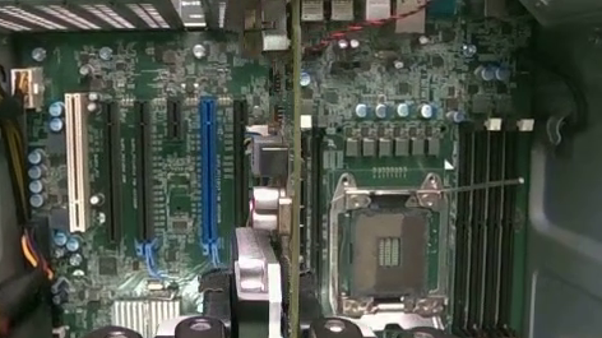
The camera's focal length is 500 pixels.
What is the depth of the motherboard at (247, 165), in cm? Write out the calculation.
True size ~ 31.3 cm
Endpoints: (28, 168), (526, 162)
Apparent size = sqrt((526 - 28)**2 + (168 - 162)**2) = 498 px
Distance = focal length * true size / apparent size = 500 * 31.3 / 498 = 31.4 cm
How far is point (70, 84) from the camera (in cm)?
31.2
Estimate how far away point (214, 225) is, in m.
0.32
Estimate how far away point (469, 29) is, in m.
0.31
